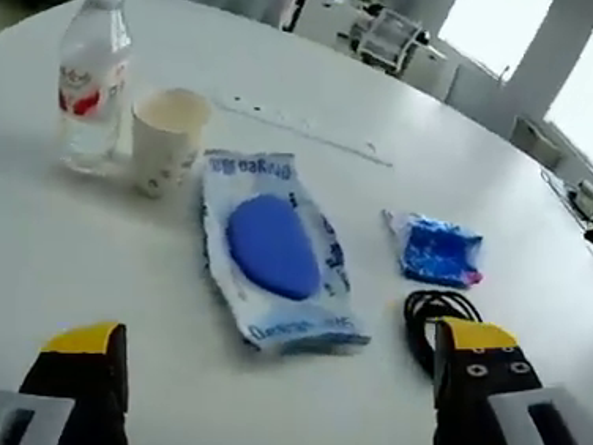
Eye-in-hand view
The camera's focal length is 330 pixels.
(1) If the blue wipes pack at (273, 250) and the small blue packet at (437, 253) traded places, would the blue wipes pack at (273, 250) then be on the right or left of the small blue packet at (437, 253) in the photo?
1) right
2) left
Solution: 1
(2) Counting pixel columns from the left edge, does the paper cup at (171, 119) sit in a higher-numbered column than the small blue packet at (437, 253)?
1) yes
2) no
Solution: 2
(3) Suppose the image is rotated 180 degrees. Which of the blue wipes pack at (273, 250) or the paper cup at (171, 119) would end up nearer the bottom edge?
1) the blue wipes pack
2) the paper cup
Solution: 2
(4) Starting your eye at the blue wipes pack at (273, 250) in the image and moving it to the paper cup at (171, 119), does your gaze move right or left?
1) left
2) right
Solution: 1
